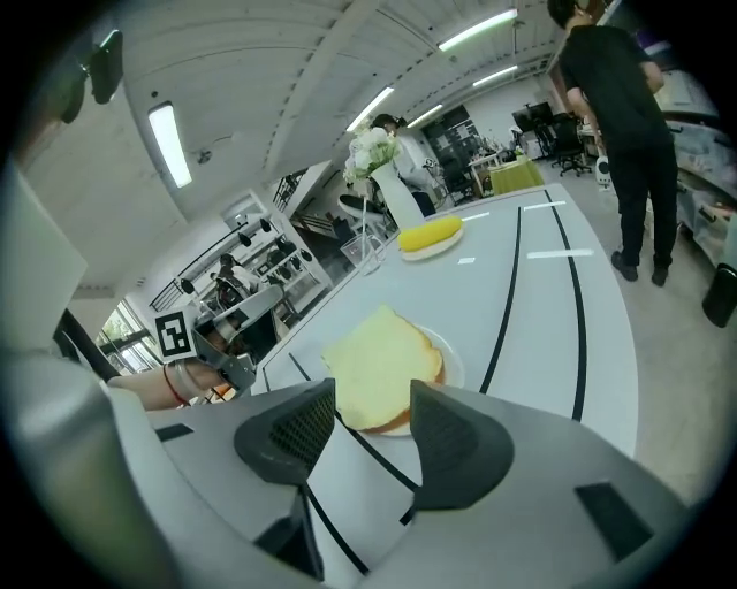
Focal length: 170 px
Guess how far the spot at pixel (445, 206) is from the lens. Answer: around 404.1 centimeters
Looking at this photo, what's the depth of the spot at pixel (223, 366)? Answer: around 19.0 centimeters
camera to the spot at pixel (519, 356) distance pls Answer: around 11.8 centimeters
The spot at pixel (408, 227) is how far from the camera? Answer: around 53.7 centimeters
